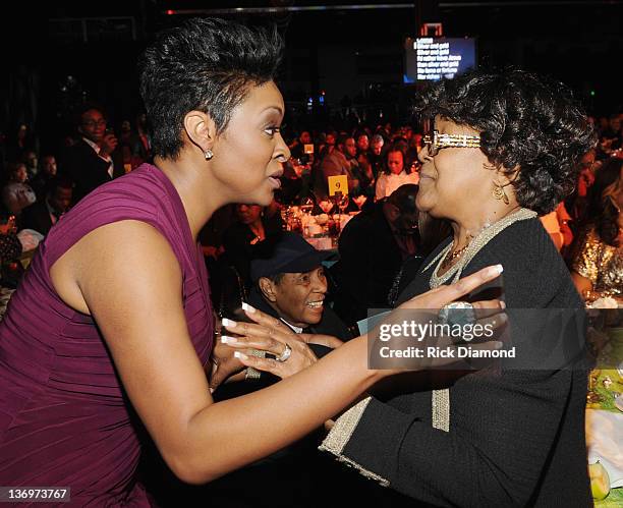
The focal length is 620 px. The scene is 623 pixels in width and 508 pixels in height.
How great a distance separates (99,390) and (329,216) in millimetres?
5524

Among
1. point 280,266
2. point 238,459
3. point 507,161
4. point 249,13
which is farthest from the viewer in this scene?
point 249,13

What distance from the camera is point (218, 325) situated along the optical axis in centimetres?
253

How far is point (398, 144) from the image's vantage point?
9.17 meters

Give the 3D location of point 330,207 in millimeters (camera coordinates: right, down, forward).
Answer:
(206, -511, 6820)

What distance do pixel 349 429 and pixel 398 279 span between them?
98.0 inches

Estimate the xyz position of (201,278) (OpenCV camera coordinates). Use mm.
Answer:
(-256, 57, 1449)

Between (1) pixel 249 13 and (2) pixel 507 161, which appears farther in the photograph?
(1) pixel 249 13

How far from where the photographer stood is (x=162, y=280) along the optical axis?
1.15 m

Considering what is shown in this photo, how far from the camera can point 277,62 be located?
1.50 m

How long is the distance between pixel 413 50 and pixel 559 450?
32.3ft

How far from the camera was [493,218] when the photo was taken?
1.60 metres

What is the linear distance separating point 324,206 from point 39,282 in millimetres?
5599

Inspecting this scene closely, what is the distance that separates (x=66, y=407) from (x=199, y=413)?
0.43 m

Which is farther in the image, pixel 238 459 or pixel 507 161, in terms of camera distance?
pixel 507 161

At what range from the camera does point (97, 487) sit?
1421 millimetres

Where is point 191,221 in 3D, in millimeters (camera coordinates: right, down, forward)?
(-285, -77, 1486)

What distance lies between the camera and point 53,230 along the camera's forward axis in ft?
4.20

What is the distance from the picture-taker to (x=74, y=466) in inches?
54.6

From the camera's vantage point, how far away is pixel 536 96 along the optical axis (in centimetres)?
153

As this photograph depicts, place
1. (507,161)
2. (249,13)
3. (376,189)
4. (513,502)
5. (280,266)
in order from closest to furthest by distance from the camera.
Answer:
1. (513,502)
2. (507,161)
3. (280,266)
4. (376,189)
5. (249,13)

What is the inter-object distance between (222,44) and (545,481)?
1.21 m
